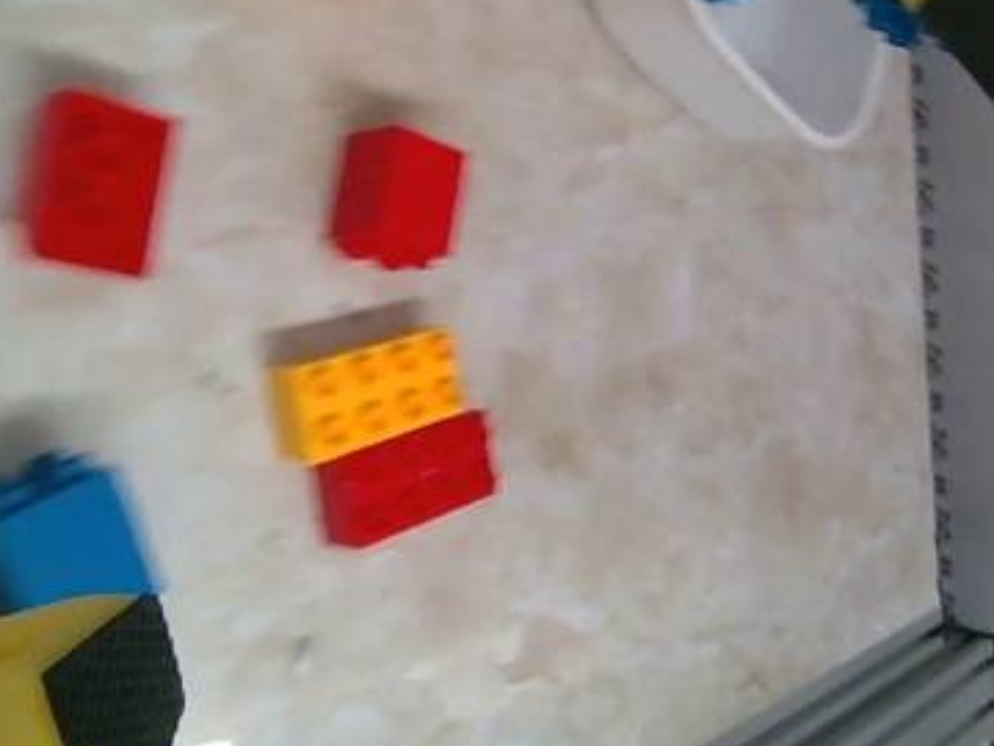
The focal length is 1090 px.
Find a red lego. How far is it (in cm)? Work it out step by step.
Pixel: (98, 167)
Edges: (78, 262), (110, 100)
Size in the image = √((110 - 78)² + (262 - 100)²) = 165 px
Physical size ≈ 4.5 cm
Depth = focal length × physical size / size in the image = 1090 × 4.5 / 165 = 29.7 cm
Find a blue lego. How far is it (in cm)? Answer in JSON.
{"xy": [53, 526], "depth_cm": 27.1}
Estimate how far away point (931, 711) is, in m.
0.686
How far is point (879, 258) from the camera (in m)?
0.666
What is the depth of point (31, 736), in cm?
7.3
